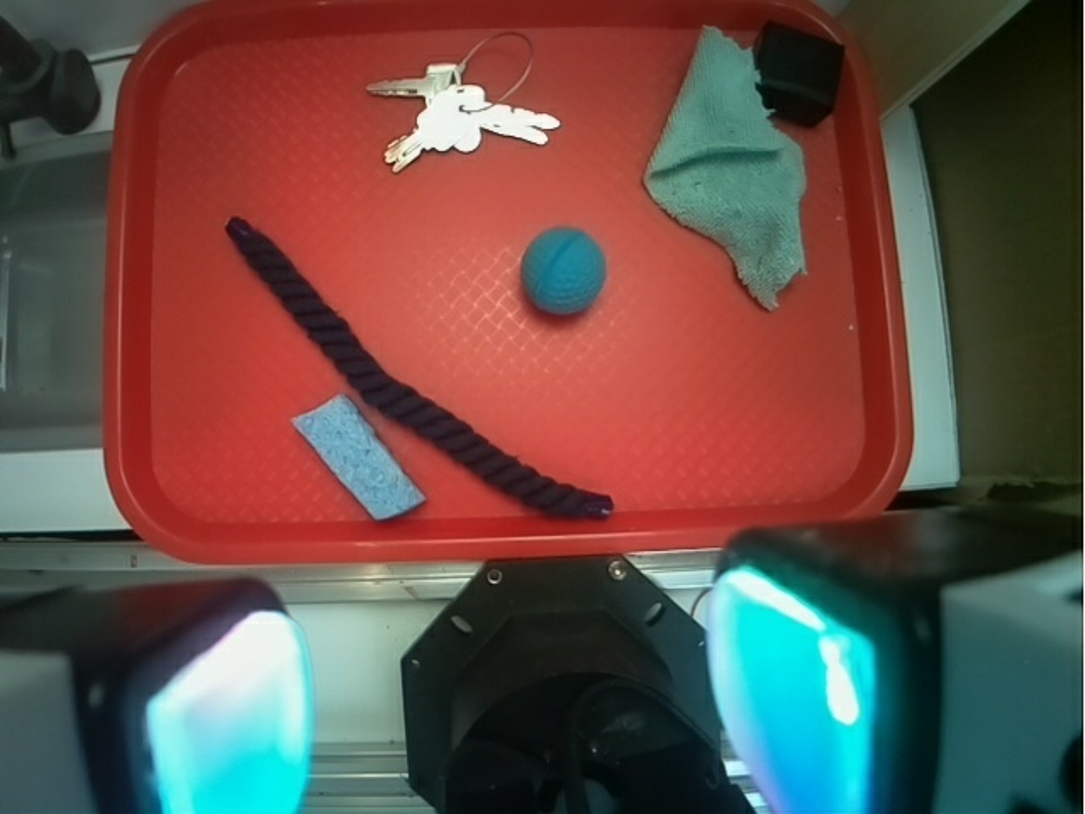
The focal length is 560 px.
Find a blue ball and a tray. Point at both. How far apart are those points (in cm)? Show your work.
Blue ball: at (563, 270), depth ~ 25.2 cm
Tray: at (172, 492), depth ~ 27.7 cm
Offset in the image plane ~ 22.2 cm
Depth offset = 27.7 - 25.2 = 2.5 cm
Distance = sqrt(offset in the image plane**2 + depth offset**2) = sqrt(22.2**2 + 2.5**2) = 22.3 cm
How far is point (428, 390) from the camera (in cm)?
28.3
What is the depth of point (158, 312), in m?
0.283
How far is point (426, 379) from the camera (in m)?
0.283
